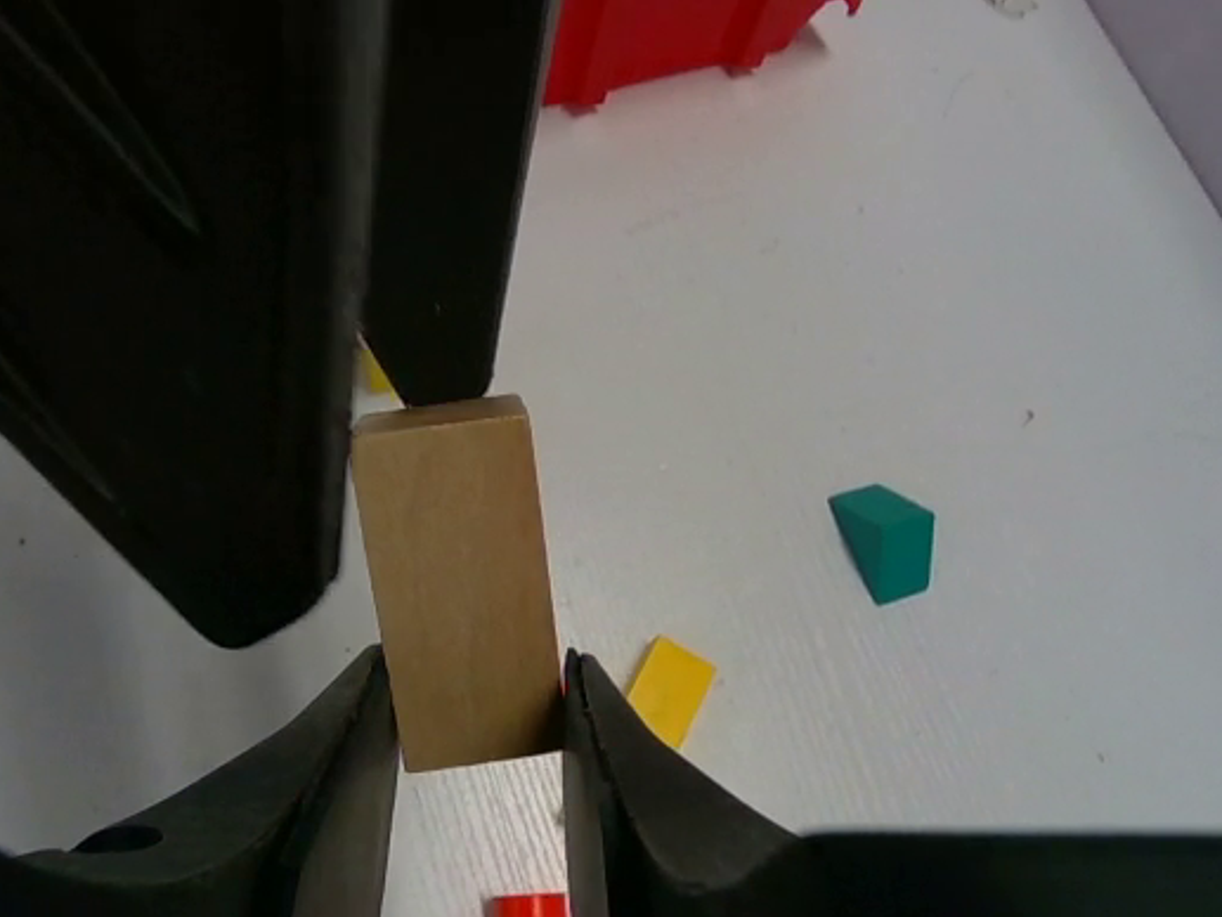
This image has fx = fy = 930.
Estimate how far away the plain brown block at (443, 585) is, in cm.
12.8
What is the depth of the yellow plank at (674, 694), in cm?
34.2
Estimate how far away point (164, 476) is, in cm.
7.8
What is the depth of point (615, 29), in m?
0.40
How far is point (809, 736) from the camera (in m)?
0.35
